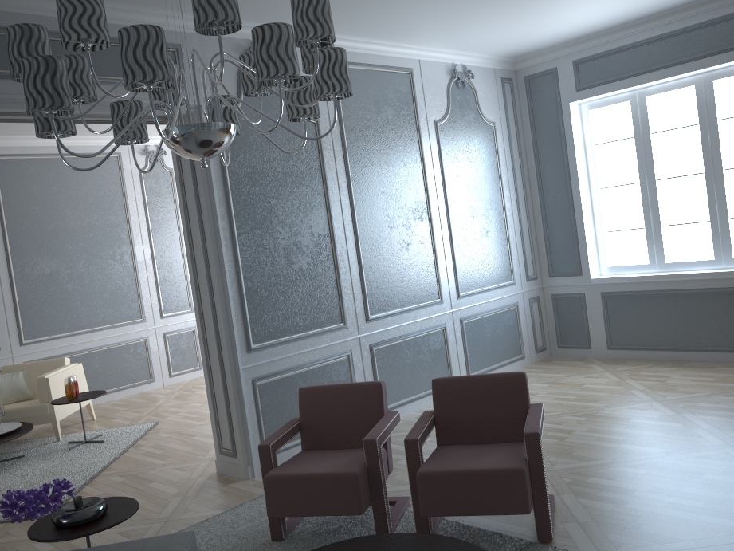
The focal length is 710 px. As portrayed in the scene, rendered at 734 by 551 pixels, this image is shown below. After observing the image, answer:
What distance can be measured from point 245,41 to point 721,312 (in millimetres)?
4052

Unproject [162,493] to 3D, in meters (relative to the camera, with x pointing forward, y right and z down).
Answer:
(4.21, -1.20, 1.29)

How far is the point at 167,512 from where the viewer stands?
12.8 ft

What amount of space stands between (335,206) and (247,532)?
7.37 ft

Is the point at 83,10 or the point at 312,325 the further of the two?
the point at 312,325

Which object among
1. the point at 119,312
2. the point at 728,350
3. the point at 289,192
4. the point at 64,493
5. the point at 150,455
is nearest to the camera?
the point at 64,493

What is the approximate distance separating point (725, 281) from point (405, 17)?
3.13 meters

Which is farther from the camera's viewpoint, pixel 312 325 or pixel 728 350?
pixel 728 350

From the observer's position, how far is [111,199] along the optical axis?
7517 mm

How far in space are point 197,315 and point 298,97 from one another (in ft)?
7.52

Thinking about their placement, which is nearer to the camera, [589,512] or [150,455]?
[589,512]

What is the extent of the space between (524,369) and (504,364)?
10.2 inches

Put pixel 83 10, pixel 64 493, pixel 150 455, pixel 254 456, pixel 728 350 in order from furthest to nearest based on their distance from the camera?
pixel 728 350, pixel 150 455, pixel 254 456, pixel 64 493, pixel 83 10

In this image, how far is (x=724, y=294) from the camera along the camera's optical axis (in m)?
5.40

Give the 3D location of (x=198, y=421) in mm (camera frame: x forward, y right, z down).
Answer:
(5942, -1410, 1217)

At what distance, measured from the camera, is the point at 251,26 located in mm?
4375

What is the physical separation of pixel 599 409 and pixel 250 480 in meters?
2.30

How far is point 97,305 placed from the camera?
737cm

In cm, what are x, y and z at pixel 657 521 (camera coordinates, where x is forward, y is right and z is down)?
(296, 121, 103)

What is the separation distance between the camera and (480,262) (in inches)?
233

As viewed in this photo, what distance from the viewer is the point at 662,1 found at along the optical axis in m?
5.07

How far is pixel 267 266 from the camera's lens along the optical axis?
442 cm

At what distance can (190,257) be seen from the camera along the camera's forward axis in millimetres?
4377
